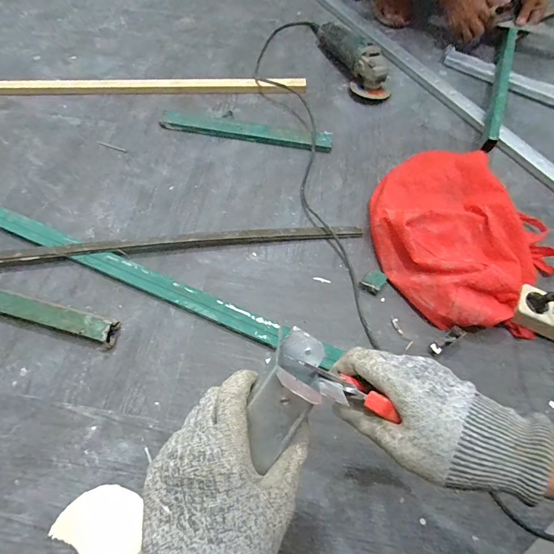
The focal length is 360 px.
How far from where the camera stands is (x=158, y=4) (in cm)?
108.2

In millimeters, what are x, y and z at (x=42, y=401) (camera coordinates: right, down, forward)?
(-372, 197, 570)

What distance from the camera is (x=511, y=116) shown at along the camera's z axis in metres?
0.86

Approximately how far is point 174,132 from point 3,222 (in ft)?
1.30

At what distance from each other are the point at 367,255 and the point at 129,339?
0.45 metres

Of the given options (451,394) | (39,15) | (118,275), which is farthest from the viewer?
(39,15)

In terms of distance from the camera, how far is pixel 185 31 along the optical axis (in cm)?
103.2

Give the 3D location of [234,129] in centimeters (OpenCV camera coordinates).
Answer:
(-9.8, -34.2, 83.3)

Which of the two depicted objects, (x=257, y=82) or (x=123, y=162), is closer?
(x=123, y=162)

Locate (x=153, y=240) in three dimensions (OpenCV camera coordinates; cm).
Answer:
(-23.0, -6.8, 67.1)

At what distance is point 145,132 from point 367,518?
860mm

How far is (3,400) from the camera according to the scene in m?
0.57

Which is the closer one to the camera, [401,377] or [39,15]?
[401,377]

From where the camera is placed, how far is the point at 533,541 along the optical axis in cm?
48.0

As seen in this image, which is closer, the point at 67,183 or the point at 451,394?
the point at 451,394

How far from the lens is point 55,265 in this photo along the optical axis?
67.9 cm

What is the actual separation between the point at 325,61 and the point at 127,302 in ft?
2.60

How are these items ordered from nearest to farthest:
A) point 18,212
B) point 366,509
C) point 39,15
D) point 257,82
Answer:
1. point 366,509
2. point 18,212
3. point 257,82
4. point 39,15

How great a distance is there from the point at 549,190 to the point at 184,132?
31.35 inches

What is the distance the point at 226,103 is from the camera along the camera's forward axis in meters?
0.88

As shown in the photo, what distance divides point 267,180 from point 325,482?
574 millimetres

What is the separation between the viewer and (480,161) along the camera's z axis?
25.81 inches

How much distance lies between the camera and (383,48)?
0.93 metres
